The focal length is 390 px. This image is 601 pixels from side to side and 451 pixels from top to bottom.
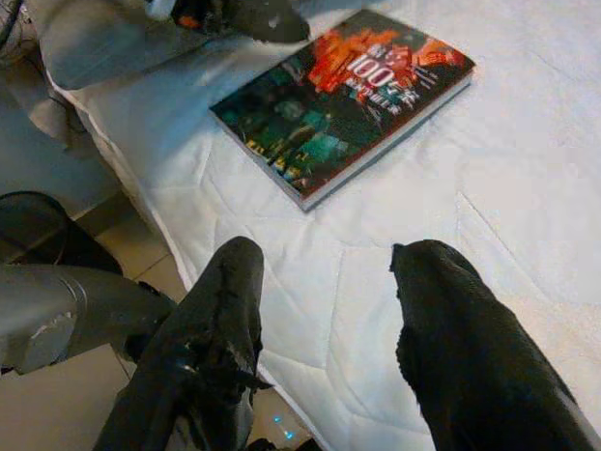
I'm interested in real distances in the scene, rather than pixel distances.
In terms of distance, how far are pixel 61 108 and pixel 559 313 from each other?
2.208 ft

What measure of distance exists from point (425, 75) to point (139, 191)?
12.57 inches

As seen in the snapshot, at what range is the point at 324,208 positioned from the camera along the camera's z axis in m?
0.326

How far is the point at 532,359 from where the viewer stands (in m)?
0.061

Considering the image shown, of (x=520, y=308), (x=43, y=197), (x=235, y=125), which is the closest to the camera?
(x=520, y=308)

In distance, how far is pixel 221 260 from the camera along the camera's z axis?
0.089 metres

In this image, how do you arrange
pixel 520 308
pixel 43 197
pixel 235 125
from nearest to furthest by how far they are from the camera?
pixel 520 308, pixel 235 125, pixel 43 197

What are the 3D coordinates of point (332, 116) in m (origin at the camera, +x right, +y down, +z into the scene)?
(0.029, -0.099, 0.351)

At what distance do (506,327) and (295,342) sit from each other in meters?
0.255

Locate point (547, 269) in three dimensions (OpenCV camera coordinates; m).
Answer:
(0.178, 0.032, 0.280)

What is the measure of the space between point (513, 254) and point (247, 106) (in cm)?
26.2

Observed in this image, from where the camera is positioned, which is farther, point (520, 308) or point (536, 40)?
point (536, 40)

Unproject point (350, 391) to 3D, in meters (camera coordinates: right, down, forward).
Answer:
(0.036, 0.121, 0.284)

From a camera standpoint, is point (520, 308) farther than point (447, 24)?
No

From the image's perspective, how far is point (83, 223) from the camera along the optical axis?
980mm

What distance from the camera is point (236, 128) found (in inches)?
14.25

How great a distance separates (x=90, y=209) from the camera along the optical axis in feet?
3.149

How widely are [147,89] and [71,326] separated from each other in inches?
10.23

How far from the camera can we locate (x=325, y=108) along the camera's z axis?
356mm

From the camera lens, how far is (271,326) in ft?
1.039

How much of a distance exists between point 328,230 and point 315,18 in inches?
9.84

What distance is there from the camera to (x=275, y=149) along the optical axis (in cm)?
34.4
